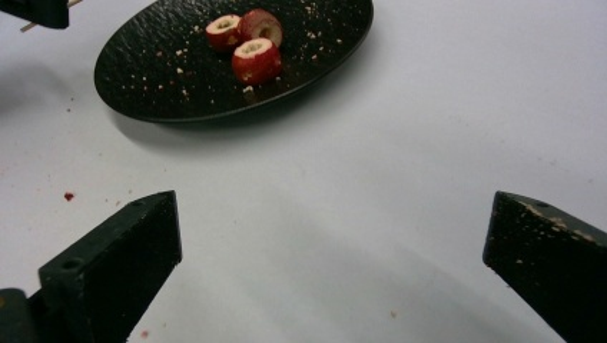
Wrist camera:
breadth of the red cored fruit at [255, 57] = 29 millimetres
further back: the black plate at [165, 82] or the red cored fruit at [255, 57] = the black plate
